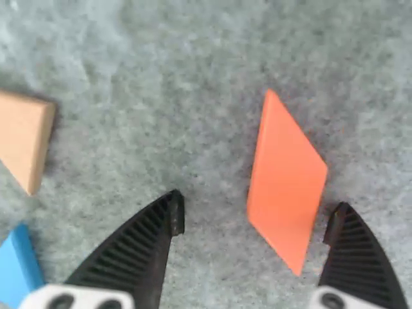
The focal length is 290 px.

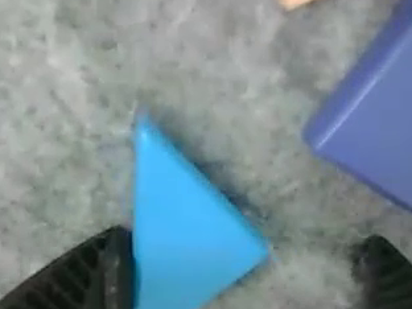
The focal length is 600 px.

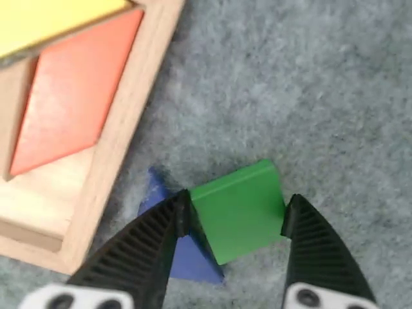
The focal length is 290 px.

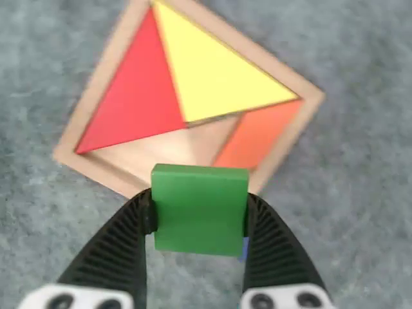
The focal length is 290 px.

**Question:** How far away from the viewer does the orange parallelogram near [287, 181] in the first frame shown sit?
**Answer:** Its depth is about 113 mm.

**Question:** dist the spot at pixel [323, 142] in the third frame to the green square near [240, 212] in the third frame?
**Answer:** 45 mm

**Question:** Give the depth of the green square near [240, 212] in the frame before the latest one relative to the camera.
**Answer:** Somewhere near 115 mm.

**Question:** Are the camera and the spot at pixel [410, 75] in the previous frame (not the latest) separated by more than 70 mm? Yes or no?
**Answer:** yes

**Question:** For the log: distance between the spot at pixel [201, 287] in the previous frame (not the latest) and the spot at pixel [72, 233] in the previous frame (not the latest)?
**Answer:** My estimate is 67 mm.

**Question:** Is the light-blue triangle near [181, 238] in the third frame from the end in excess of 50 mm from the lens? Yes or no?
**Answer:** yes

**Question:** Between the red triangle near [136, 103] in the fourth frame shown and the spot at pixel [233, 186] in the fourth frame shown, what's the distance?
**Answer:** Close to 92 mm.

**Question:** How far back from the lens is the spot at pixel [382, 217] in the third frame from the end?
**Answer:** Roughly 121 mm.

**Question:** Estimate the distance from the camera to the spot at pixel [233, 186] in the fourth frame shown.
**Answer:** Depth: 116 mm.

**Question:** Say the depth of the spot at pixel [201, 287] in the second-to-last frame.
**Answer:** Looks like 144 mm.

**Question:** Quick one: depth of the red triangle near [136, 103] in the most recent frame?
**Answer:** 178 mm from the camera.

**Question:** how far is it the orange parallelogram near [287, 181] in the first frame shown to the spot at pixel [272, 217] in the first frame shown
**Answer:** That's roughly 17 mm.

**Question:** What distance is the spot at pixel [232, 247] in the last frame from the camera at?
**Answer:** Estimated at 126 mm.

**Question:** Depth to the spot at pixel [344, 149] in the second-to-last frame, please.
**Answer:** The spot at pixel [344, 149] in the second-to-last frame sits about 122 mm away.

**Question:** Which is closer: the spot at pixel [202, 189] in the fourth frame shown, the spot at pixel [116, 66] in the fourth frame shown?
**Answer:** Pretty sure it's the spot at pixel [202, 189] in the fourth frame shown.

